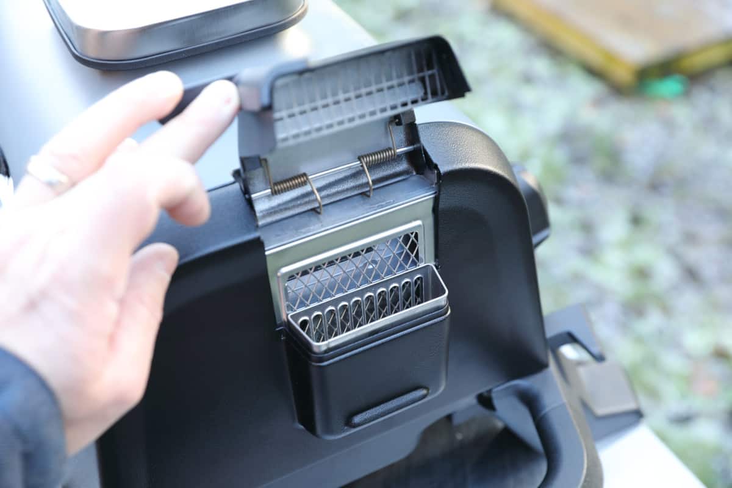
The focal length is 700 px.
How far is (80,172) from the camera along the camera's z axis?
18.2 inches

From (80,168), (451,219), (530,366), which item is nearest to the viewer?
(80,168)

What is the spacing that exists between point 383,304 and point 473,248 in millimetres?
94

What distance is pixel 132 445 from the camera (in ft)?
1.70

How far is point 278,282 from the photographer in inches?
19.9

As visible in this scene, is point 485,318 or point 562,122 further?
point 562,122

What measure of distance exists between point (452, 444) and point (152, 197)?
473 mm

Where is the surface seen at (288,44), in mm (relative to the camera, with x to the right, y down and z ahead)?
(-76, -198, 693)

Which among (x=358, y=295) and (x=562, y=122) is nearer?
(x=358, y=295)

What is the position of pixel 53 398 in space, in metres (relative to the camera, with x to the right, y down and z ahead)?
(-0.17, 0.08, 0.38)

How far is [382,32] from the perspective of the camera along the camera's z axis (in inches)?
99.2

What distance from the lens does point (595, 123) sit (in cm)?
213

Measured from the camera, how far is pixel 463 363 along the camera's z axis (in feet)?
2.15

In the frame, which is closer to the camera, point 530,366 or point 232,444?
point 232,444

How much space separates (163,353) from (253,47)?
1.09 ft

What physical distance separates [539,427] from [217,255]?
373 millimetres

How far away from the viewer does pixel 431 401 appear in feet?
2.16

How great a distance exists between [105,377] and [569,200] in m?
1.68

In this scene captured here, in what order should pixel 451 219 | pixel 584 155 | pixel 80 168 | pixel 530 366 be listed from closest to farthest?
pixel 80 168
pixel 451 219
pixel 530 366
pixel 584 155

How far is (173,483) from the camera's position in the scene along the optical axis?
1.83 ft

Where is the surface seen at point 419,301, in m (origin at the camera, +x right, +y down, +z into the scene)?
(0.04, 0.05, 0.58)

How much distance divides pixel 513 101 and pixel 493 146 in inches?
67.8

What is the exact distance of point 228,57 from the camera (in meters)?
0.67
